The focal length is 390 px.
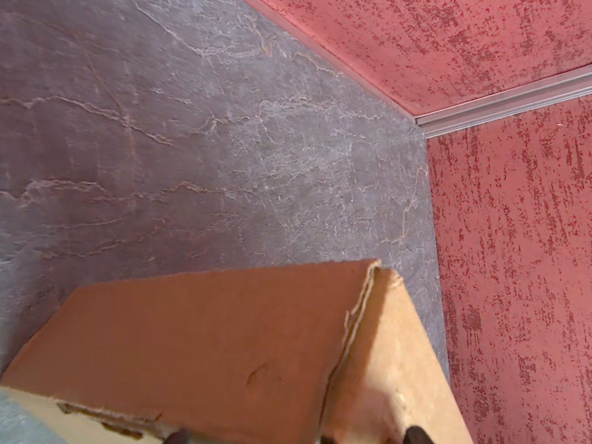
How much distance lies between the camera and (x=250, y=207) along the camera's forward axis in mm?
303

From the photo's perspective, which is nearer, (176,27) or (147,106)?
(147,106)

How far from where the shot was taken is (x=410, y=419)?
0.098m

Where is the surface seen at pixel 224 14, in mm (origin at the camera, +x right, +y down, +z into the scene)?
(-55, -149, 305)

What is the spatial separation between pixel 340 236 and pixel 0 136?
300mm

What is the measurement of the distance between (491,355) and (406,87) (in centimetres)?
44.4

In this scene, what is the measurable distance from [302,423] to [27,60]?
20.1 cm

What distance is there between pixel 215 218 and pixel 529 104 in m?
0.601

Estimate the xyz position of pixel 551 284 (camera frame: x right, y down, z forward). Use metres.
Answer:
(0.407, 0.094, 0.627)

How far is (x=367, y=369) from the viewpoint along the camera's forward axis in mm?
86

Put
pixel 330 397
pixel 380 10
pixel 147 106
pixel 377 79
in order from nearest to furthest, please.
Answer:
1. pixel 330 397
2. pixel 147 106
3. pixel 380 10
4. pixel 377 79

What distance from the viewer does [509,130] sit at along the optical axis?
2.203 ft

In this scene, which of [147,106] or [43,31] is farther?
[147,106]

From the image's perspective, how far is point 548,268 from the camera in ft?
2.069

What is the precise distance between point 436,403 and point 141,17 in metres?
0.251

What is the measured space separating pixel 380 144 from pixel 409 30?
0.132 meters

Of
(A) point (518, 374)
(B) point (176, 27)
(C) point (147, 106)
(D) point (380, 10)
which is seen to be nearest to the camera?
(C) point (147, 106)

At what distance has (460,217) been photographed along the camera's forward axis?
28.09 inches

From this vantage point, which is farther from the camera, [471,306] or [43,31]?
[471,306]

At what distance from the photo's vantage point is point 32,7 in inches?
7.58

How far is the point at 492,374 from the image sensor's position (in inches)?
26.45

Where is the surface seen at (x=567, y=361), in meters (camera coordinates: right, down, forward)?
(0.423, 0.203, 0.610)

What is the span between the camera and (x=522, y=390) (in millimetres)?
643
